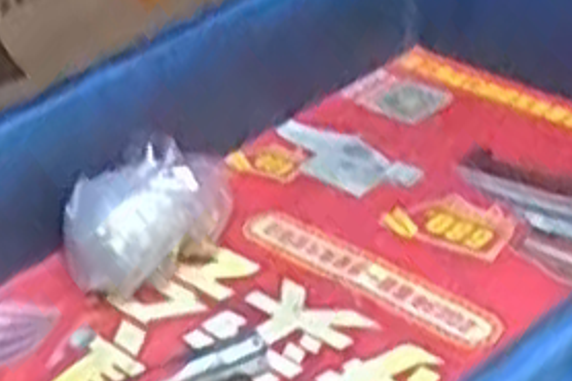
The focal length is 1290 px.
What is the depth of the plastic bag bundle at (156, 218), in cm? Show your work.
Edges: (65, 257), (225, 171)
Actual span ~ 7.9 cm
Span in the image = sqrt((225 - 65)**2 + (257 - 171)**2) = 182 px
Distance = focal length * actual span / span in the image = 1290 * 7.9 / 182 = 56.0 cm
